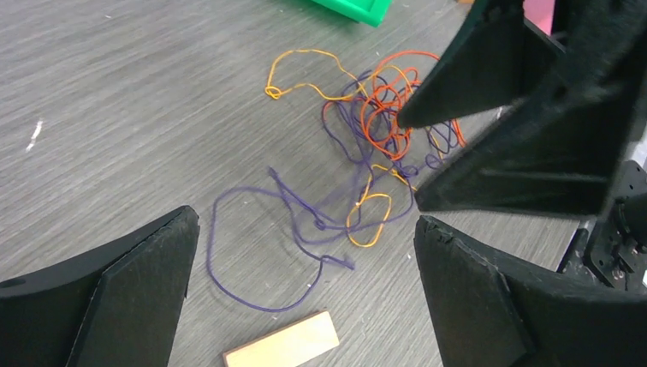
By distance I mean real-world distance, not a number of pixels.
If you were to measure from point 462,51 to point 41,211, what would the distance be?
0.906 feet

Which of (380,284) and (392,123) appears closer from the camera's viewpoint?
(380,284)

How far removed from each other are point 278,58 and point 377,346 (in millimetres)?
258

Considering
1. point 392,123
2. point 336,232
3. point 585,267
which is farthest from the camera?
point 585,267

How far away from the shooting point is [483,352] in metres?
0.091

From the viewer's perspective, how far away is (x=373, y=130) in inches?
13.90

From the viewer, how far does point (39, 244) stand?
8.67 inches

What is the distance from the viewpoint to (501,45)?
0.215 m

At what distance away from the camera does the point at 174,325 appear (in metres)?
0.122

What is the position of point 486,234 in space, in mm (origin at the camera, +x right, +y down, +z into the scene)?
(159, 50, 365)

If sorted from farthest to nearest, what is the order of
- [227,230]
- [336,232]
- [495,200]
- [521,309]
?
[336,232] > [227,230] > [495,200] > [521,309]

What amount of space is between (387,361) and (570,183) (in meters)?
0.188

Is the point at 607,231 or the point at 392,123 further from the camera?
the point at 607,231

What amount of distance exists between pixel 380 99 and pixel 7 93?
0.300 meters

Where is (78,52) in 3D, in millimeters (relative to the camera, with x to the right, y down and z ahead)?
(-184, -98, 267)

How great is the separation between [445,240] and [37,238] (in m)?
0.239

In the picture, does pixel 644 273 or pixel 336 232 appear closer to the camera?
pixel 336 232

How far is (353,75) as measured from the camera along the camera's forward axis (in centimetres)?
36.6

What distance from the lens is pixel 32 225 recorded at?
222 mm

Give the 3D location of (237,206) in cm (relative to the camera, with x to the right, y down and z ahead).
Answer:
(-6.5, 1.7, 27.7)

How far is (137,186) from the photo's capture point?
253 millimetres

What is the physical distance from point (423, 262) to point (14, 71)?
0.293m

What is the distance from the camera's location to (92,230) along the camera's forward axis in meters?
0.234
